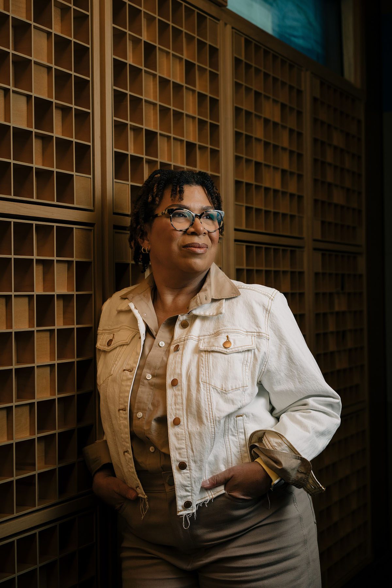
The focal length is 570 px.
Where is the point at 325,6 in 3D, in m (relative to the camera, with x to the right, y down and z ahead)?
(0.79, -1.75, 3.46)

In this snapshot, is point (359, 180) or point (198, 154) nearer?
point (198, 154)

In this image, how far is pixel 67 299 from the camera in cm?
188

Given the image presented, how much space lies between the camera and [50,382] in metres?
1.81

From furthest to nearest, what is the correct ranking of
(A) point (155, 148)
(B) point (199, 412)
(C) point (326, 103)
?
(C) point (326, 103) > (A) point (155, 148) > (B) point (199, 412)

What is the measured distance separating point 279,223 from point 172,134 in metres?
0.83

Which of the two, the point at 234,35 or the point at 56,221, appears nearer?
the point at 56,221

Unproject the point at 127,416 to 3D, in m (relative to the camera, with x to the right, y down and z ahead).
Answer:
(-0.19, 0.35, 1.62)

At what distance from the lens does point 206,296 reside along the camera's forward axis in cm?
169

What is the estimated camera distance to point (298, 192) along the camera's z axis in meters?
2.96

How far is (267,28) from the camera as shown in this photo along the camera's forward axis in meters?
2.96

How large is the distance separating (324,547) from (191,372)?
1.84 meters

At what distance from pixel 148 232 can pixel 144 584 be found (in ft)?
3.51

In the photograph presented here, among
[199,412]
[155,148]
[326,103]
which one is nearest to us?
[199,412]

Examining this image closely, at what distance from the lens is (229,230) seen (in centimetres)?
248

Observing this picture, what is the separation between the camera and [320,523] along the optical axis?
292cm

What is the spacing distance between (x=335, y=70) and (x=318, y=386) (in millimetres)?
2563

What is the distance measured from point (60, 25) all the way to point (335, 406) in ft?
4.95

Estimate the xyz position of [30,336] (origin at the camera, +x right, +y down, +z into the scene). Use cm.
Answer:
(-50, 13, 173)

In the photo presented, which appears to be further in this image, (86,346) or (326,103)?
(326,103)

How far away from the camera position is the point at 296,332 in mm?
1703

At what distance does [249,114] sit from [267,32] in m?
0.46

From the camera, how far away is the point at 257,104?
272 cm
